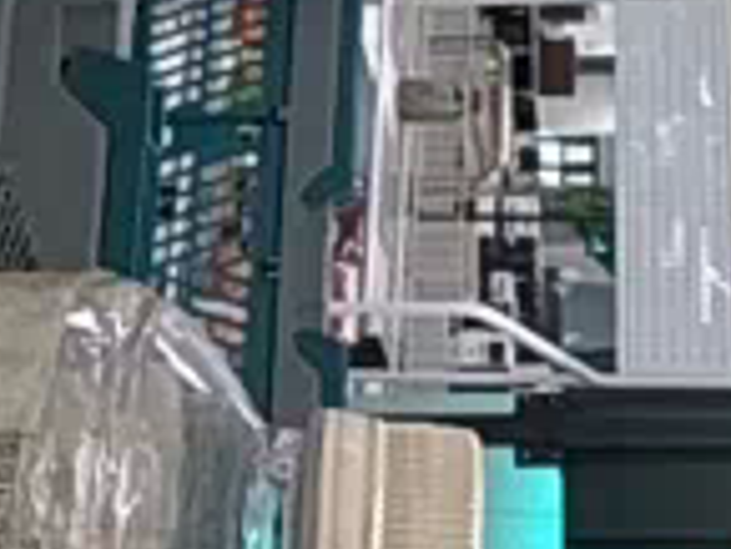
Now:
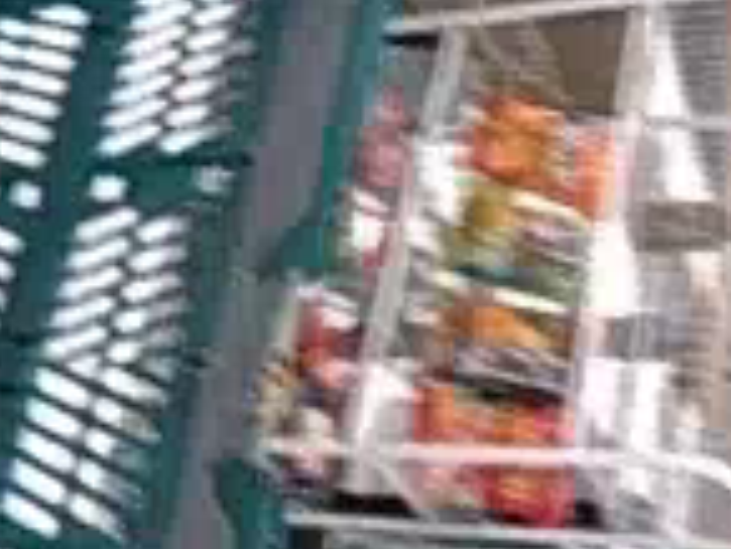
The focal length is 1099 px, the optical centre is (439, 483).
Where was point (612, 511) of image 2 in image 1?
[390, 351]
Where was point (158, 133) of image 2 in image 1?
[193, 101]
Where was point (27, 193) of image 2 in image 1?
hidden
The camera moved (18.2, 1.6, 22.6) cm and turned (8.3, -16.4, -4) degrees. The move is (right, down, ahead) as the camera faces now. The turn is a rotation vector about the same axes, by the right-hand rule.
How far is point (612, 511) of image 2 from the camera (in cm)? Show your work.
In image 1: (390, 351)
Lens distortion: small
Corrected for the turn = (390, 351) rotated by (-8.3, 16.4, 4) degrees = (713, 518)
Parallax in x = 713 − 612 = 101 px
Pixels from centre = 713 − 439 = 274 px
Depth = (focal length × move right − pixels from centre × move ahead) ÷ parallax = (1099 × 18.2 − 274 × 22.6) ÷ 101 = (20001.8 − 6192.4) ÷ 101 = 13809.4 ÷ 101 = 136.7 cm
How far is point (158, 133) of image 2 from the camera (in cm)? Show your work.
In image 1: (193, 101)
Lens distortion: small
Corrected for the turn = (193, 101) rotated by (-8.3, 16.4, 4) degrees = (535, 274)
Parallax in x = 535 − 158 = 377 px
Pixels from centre = 535 − 439 = 96 px
Depth = (focal length × move right − pixels from centre × move ahead) ÷ parallax = (1099 × 18.2 − 96 × 22.6) ÷ 377 = (20001.8 − 2169.6) ÷ 377 = 17832.2 ÷ 377 = 47.3 cm
